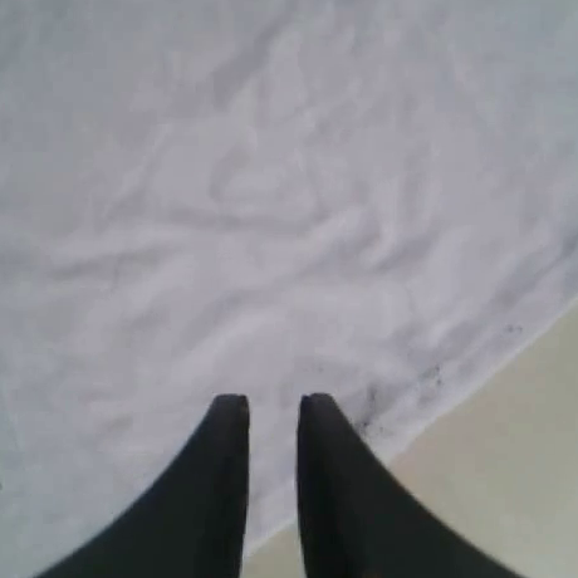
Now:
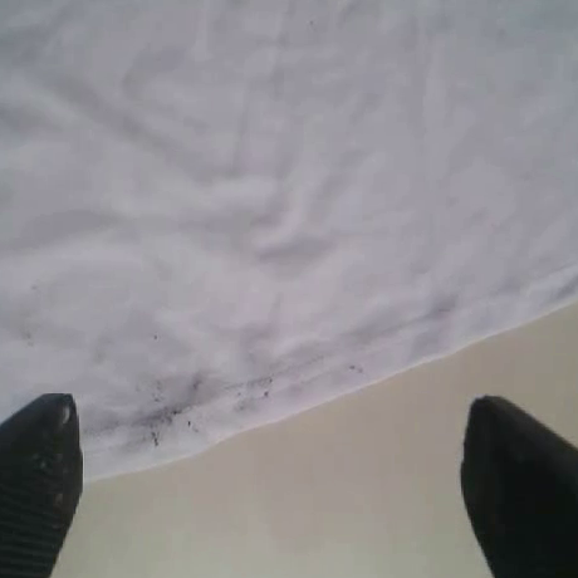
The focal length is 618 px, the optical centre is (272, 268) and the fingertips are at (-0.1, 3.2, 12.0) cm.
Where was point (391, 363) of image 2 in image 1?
[547, 311]
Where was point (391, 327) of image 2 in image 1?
[530, 281]
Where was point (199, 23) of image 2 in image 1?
[243, 121]
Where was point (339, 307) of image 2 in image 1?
[471, 282]
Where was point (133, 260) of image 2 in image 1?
[276, 319]
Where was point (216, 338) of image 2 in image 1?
[375, 351]
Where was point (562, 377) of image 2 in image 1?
out of view
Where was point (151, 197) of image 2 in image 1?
[266, 265]
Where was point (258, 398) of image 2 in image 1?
[434, 387]
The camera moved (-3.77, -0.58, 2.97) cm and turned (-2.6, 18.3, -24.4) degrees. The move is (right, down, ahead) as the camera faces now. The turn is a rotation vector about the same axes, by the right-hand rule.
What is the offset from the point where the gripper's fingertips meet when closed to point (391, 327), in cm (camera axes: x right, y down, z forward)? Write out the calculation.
Match in image 1: (530, 281)
Lens distortion: small
Without the rotation = (530, 281) rotated by (2.6, -18.3, 24.4) degrees = (304, 311)
Shift in x = 304 - 391 = -87 px
Pixels from centre = 304 - 272 = 32 px
Depth = (focal length × move right - pixels from centre × move ahead) / shift = (618 × (-3.77) - 32 × 2.97) / (-87) = (-2329.86 - 95.04) / (-87) = -2424.9 / (-87) = 27.9 cm
Right of the camera = (x - centre x) × depth / focal length = (391 - 272) × 27.9 / 618 = 5.4 cm
Down from the camera = (y - centre y) × depth / focal length = (327 - 268) × 27.9 / 618 = 2.7 cm
Offset = (right, down, depth) - fingertips = (5.4, 2.7, 27.9) - (-0.1, 3.2, 12.0) = (5.5, -0.5, 15.9) cm
If I closed now, would that point be between the fingertips? no
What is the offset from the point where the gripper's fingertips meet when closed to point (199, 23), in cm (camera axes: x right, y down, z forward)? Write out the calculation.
Match in image 1: (243, 121)
Lens distortion: small
Without the rotation = (243, 121) rotated by (2.6, -18.3, 24.4) degrees = (116, 41)
Shift in x = 116 - 199 = -83 px
Pixels from centre = 116 - 272 = -156 px
Depth = (focal length × move right - pixels from centre × move ahead) / shift = (618 × (-3.77) - (-156) × 2.97) / (-83) = (-2329.86 - (-463.32)) / (-83) = -1866.54 / (-83) = 22.5 cm
Right of the camera = (x - centre x) × depth / focal length = (199 - 272) × 22.5 / 618 = -2.7 cm
Down from the camera = (y - centre y) × depth / focal length = (23 - 268) × 22.5 / 618 = -8.9 cm
Offset = (right, down, depth) - fingertips = (-2.7, -8.9, 22.5) - (-0.1, 3.2, 12.0) = (-2.6, -12.1, 10.5) cm
If I closed now, would that point be between the fingertips? no
